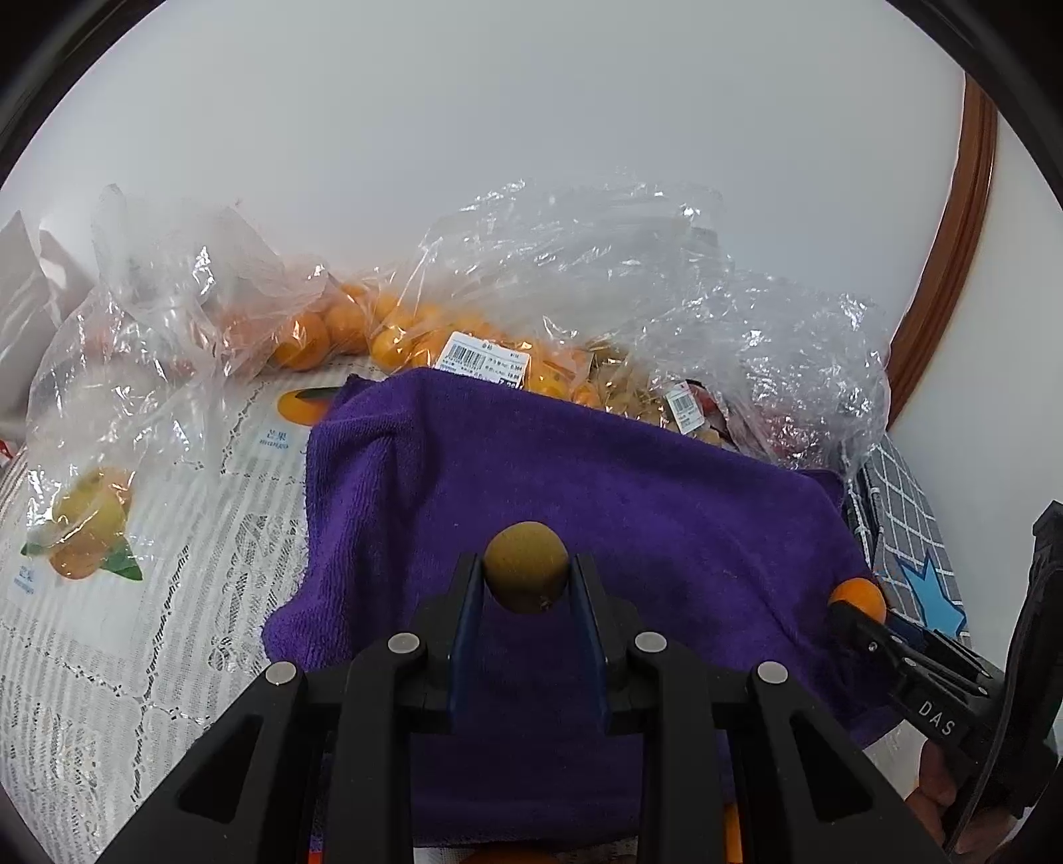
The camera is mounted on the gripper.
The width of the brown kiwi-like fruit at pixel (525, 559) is 1.0 in.
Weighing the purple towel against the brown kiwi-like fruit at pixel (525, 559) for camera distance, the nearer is the brown kiwi-like fruit.
